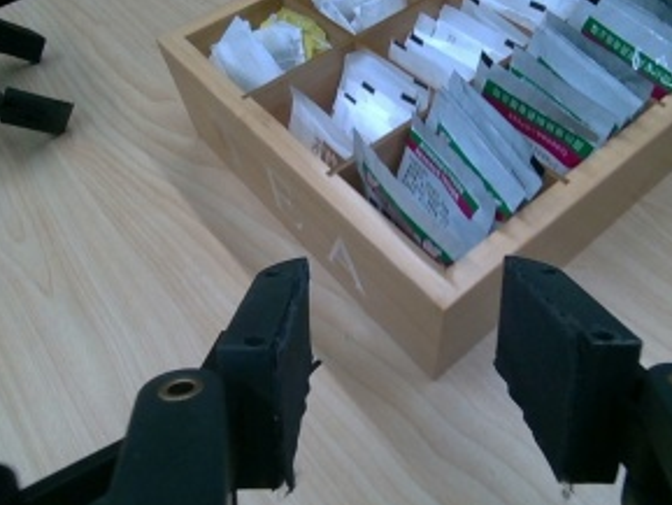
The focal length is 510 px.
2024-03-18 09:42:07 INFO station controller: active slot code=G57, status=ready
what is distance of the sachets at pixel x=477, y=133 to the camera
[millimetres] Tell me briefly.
Roughly 206 mm from the viewpoint.

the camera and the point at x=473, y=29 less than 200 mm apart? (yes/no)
No

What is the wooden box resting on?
A light wood-grain surface.

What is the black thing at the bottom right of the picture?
It is one of the gripper's black fingers.

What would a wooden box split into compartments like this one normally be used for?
It is normally used to keep small items sorted and organized.

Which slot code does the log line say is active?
G57

